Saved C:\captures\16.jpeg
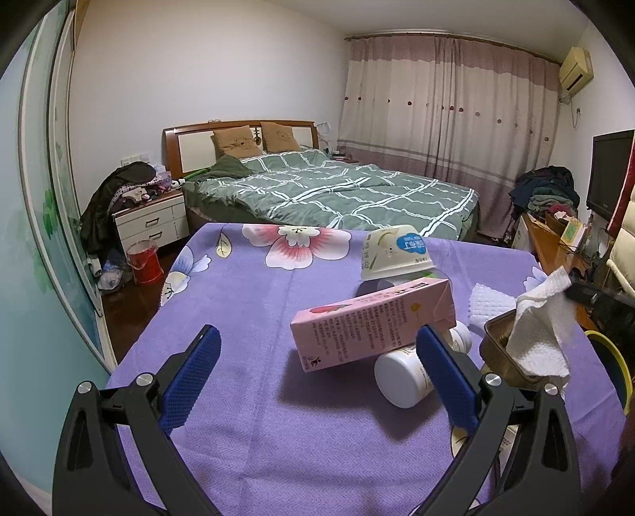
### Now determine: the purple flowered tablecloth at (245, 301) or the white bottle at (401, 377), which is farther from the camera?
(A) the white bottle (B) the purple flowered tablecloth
B

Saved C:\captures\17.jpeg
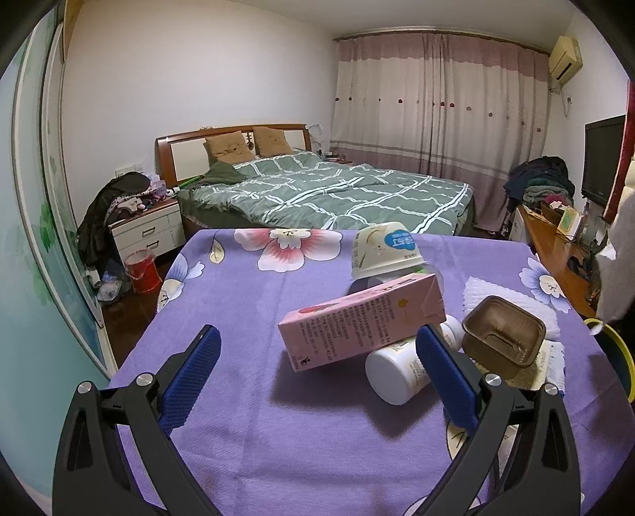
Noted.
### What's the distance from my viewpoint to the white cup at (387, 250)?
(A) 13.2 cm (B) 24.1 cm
B

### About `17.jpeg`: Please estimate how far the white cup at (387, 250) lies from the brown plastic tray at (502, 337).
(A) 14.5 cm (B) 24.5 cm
A

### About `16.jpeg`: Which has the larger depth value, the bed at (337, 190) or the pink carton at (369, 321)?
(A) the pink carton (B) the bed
B

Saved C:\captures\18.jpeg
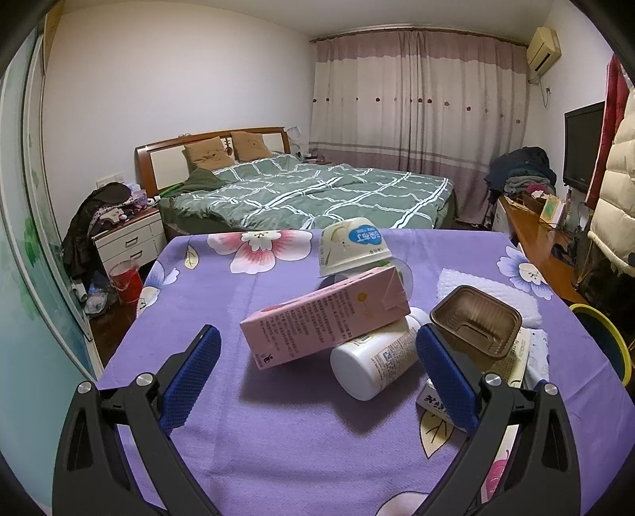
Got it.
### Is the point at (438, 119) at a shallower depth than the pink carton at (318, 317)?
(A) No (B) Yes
A

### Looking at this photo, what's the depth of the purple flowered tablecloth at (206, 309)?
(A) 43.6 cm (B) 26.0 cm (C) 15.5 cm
B

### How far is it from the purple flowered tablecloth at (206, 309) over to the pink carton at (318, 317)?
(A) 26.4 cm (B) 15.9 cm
B

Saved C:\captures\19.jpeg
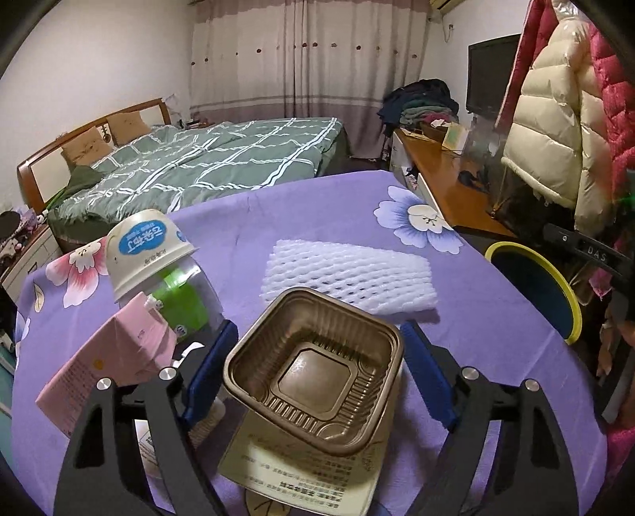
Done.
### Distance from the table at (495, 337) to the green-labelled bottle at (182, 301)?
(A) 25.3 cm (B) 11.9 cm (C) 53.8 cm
A

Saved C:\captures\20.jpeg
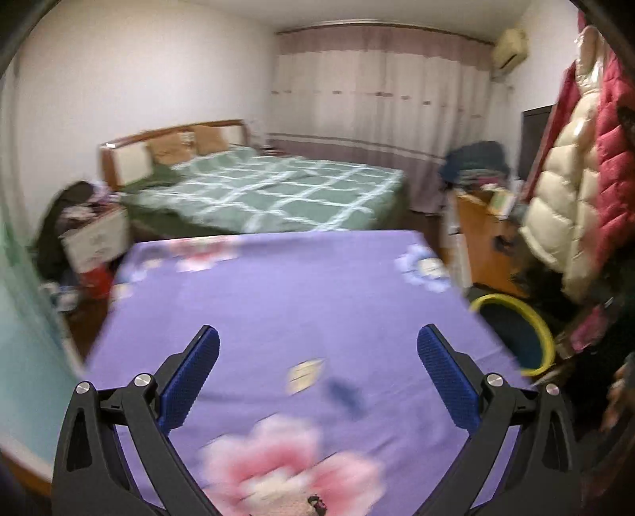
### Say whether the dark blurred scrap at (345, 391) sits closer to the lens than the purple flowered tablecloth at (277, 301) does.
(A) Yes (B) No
A

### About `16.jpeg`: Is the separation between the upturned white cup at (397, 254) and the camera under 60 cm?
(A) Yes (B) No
A

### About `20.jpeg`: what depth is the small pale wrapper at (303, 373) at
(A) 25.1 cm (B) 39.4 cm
A

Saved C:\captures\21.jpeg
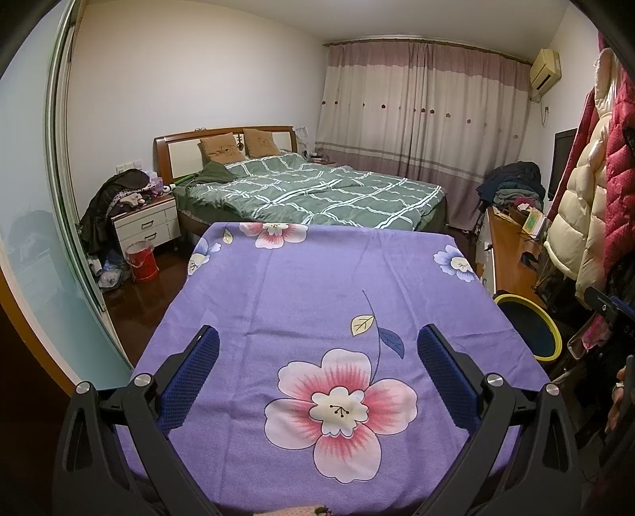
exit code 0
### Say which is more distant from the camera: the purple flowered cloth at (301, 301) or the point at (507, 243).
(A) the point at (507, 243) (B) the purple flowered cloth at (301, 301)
A

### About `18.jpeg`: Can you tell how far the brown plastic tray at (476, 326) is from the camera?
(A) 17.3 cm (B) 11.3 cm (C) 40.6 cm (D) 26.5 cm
A

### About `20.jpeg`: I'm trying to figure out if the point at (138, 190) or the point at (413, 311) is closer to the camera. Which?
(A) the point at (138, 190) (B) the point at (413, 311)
B

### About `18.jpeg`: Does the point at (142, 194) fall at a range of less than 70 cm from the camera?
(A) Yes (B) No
B

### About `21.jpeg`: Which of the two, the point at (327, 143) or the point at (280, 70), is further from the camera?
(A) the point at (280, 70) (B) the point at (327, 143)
B

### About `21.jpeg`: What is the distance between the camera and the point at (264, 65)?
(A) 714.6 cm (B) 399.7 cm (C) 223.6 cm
C

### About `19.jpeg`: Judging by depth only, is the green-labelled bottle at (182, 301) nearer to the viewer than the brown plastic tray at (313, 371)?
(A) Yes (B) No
B

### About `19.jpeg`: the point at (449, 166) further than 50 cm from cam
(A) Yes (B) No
A

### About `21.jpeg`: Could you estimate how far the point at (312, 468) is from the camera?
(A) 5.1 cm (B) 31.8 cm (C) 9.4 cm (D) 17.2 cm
D

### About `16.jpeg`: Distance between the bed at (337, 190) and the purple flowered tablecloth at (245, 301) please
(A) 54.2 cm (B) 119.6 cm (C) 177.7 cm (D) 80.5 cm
B

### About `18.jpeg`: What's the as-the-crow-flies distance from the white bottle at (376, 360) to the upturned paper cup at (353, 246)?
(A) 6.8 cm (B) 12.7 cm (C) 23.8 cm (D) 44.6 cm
B

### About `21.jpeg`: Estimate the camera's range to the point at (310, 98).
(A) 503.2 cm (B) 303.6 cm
B

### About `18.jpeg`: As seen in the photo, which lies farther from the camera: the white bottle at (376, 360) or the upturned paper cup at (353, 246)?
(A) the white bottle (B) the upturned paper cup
B

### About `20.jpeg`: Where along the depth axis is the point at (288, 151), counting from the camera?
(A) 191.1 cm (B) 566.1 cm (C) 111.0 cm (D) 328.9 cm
D

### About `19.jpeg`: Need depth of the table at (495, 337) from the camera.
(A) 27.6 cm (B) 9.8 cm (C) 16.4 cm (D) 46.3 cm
C

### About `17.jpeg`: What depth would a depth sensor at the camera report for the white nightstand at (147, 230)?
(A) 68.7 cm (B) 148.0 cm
B

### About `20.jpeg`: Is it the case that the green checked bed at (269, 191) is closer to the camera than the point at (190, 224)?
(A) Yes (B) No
B

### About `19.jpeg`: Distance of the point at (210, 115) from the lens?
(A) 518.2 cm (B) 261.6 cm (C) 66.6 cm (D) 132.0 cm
B

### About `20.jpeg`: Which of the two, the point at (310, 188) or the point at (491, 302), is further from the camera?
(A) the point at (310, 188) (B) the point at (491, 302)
A

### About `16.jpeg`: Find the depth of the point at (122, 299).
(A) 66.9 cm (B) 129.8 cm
B

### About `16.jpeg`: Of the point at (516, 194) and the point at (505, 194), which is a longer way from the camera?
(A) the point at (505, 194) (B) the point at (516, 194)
A

